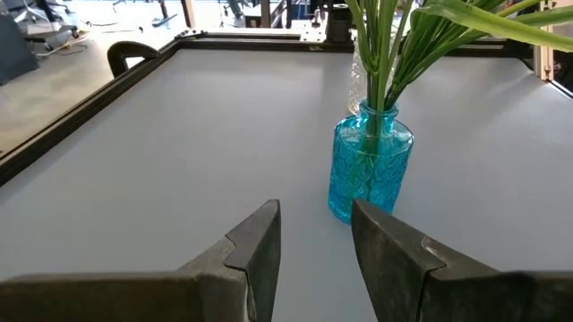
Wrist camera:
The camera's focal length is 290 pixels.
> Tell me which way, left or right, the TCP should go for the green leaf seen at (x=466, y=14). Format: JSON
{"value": "right"}
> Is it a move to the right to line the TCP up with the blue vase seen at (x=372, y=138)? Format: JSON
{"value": true}
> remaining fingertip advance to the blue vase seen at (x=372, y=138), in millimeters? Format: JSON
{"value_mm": 123}
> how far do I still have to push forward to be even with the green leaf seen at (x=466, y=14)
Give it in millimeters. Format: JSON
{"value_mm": 24}
